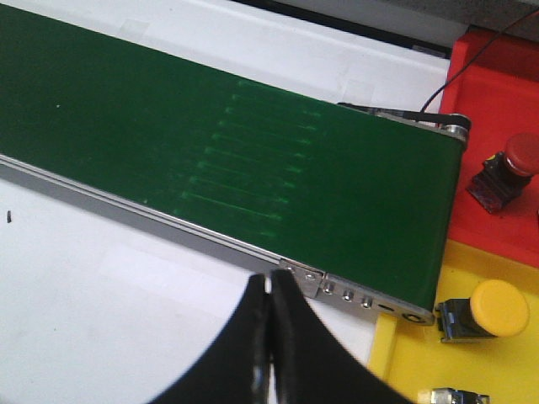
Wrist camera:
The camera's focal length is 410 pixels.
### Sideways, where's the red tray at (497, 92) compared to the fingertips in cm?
Right by 24.7 cm.

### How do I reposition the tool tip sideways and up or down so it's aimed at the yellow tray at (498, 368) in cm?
Right by 18.1 cm, down by 17.4 cm.

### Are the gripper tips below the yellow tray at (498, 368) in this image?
No.

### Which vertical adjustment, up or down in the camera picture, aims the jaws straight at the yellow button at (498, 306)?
Down.

